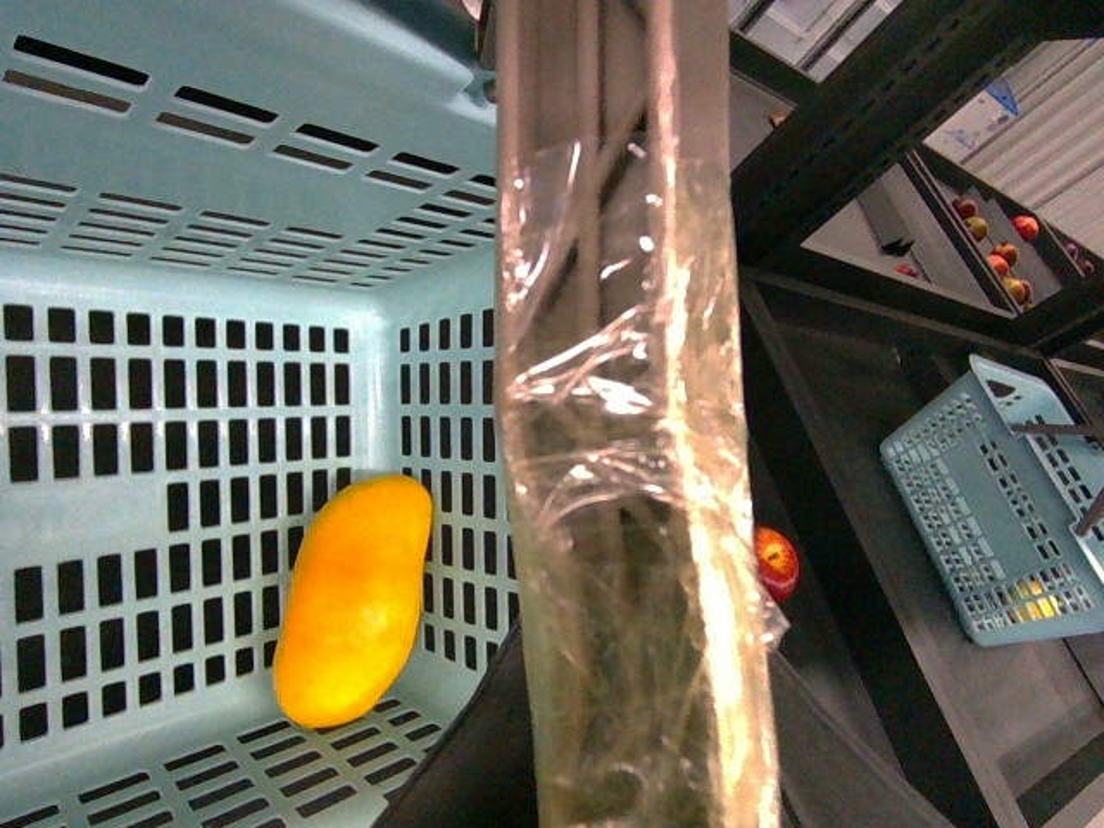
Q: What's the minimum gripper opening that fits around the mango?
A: Close to 61 millimetres.
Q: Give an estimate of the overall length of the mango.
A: Maybe 116 millimetres.
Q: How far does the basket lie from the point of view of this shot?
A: 230 millimetres.
